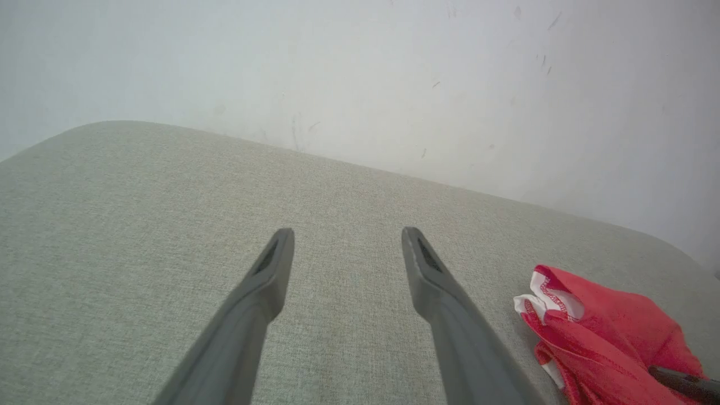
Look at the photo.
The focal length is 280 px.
1. distance from pixel <298, 73> to pixel <291, 385>?
A: 419.6 centimetres
B: 46.9 centimetres
C: 202.1 centimetres
D: 97.3 centimetres
B
2. Estimate the camera's range to pixel <161, 300>.
A: 18.4 centimetres
B: 11.7 centimetres
A
3. Pixel <323, 340> and pixel <540, 385>: distance?
A: 8.8 centimetres
B: 5.0 centimetres
C: 2.8 centimetres
D: 15.7 centimetres
D
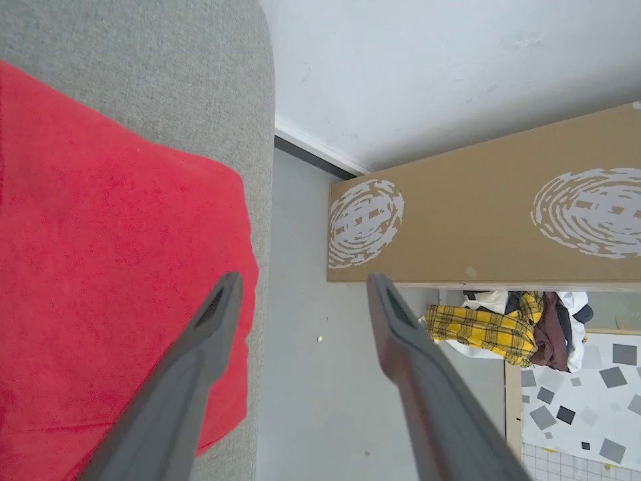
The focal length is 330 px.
4. distance from the garment seen at <53, 267> to the grey floor seen at <300, 373>?
A: 62.7 centimetres
B: 104.3 centimetres
A
5. Estimate the camera's range to the long brown cardboard box seen at <521, 220>.
A: 52.2 centimetres
B: 31.7 centimetres
A
6. The long brown cardboard box seen at <521, 220> and pixel <426, 304>: distance?
A: 57.3 centimetres
B: 30.7 centimetres
A
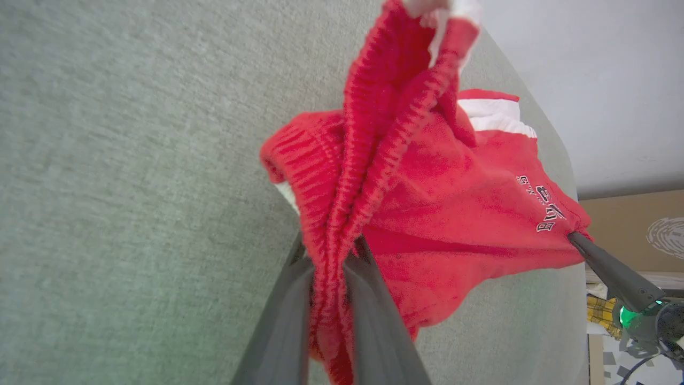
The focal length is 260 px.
7. distance from pixel <505, 362> to pixel <532, 77>?
A: 19.3 centimetres
B: 58.4 centimetres
C: 11.1 centimetres
D: 33.5 centimetres
B
8. Estimate the camera's range to pixel <139, 203>.
A: 35.6 centimetres
B: 9.0 centimetres
C: 17.9 centimetres
B
9. Pixel <111, 124> and pixel <405, 279>: distance?
A: 52.4 centimetres
B: 13.6 centimetres
C: 102.9 centimetres
D: 26.7 centimetres
B
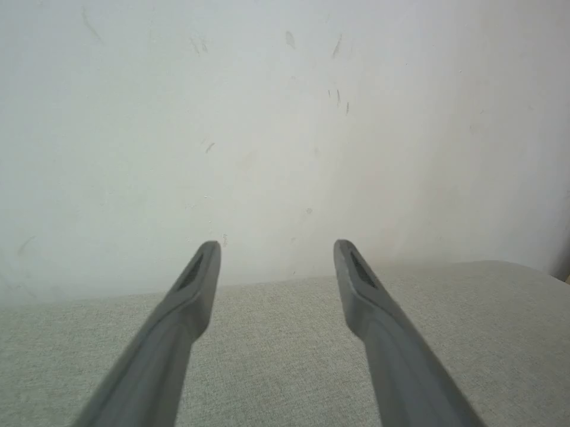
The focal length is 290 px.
10. distance from pixel <436, 216> to the pale wall seen at <266, 118>?
A: 12.6 centimetres
B: 22.0 centimetres
C: 7.2 centimetres
D: 38.3 centimetres
D
11. Estimate the camera's range to pixel <203, 193>.
A: 17.6 centimetres
B: 37.1 centimetres
C: 8.4 centimetres
D: 4.0 centimetres
B
12. Pixel <332, 47> and pixel <66, 251>: distance?
A: 40.1 centimetres
B: 27.7 centimetres
C: 58.2 centimetres
D: 84.3 centimetres
A
